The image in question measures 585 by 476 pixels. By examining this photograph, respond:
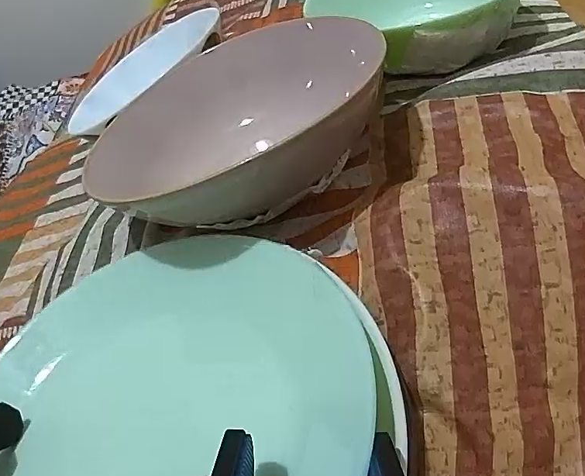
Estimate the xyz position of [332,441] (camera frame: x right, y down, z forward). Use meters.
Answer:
(0.010, 0.051, 0.113)

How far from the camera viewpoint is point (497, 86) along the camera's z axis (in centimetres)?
22.0

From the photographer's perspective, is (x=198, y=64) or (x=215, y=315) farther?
(x=198, y=64)

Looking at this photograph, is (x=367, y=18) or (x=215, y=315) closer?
(x=215, y=315)

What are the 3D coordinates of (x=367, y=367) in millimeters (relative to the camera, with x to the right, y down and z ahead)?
(20, 34, 123)

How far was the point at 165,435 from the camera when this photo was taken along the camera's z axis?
145 mm

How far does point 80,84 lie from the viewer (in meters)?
0.918

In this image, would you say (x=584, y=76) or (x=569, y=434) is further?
(x=584, y=76)

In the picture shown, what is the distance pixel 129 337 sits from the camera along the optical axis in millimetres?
185

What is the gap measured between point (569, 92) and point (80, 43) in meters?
1.654

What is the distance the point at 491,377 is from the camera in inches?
5.59

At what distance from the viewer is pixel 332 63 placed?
0.739ft

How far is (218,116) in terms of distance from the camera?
268 mm

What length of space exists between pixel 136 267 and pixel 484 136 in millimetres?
163

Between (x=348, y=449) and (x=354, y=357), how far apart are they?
27 millimetres

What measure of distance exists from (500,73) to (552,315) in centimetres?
14.1

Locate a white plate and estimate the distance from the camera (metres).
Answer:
(386, 376), 0.124 metres

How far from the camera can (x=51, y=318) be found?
199 millimetres
